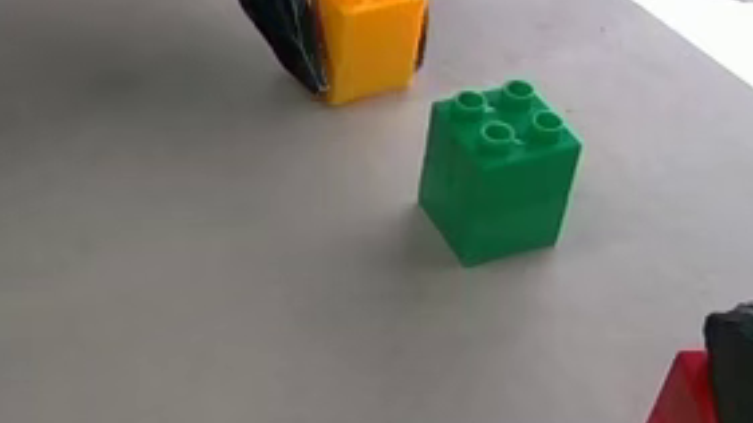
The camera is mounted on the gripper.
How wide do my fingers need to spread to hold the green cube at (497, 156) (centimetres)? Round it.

4 cm

